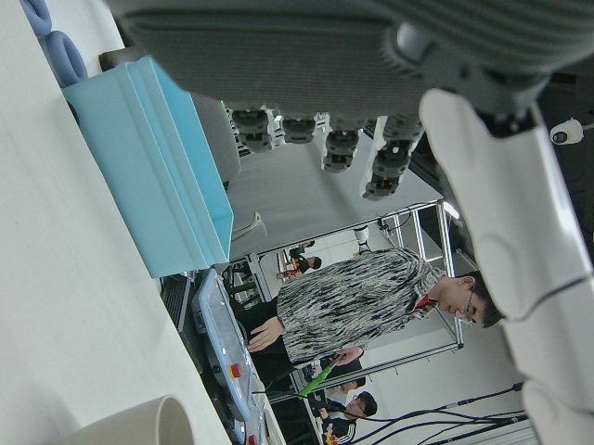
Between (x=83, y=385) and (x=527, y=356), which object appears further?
(x=83, y=385)

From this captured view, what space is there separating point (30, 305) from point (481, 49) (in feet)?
1.259

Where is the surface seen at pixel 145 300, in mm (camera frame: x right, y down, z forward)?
(-203, 106, 567)

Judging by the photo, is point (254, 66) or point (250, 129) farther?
point (250, 129)

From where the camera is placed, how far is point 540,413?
0.099m

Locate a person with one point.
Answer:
[362, 307]

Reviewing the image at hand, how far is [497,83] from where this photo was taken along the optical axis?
0.222 feet

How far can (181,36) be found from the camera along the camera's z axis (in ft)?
0.255

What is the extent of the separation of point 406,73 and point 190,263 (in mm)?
572

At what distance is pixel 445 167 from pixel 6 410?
335mm

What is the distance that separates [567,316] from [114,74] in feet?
1.782

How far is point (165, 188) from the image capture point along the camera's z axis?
0.570m

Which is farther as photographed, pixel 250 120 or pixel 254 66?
pixel 250 120

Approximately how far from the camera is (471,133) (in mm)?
79

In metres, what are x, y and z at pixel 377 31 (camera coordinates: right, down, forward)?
(0.013, -0.032, 0.072)

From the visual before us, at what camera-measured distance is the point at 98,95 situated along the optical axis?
525 mm

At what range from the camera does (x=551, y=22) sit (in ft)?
0.189

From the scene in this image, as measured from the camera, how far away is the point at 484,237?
8.8 centimetres
